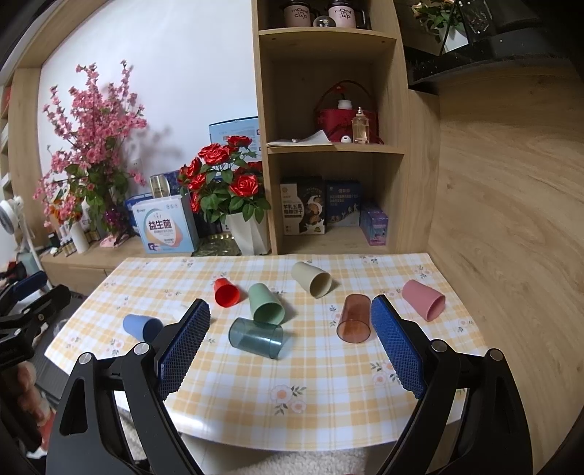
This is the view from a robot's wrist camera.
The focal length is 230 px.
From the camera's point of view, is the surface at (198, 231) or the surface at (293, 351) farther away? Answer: The surface at (198, 231).
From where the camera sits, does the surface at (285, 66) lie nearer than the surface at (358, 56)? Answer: No.
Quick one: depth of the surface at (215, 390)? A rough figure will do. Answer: ~34 centimeters.
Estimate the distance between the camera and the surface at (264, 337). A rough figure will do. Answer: ~39 centimeters.
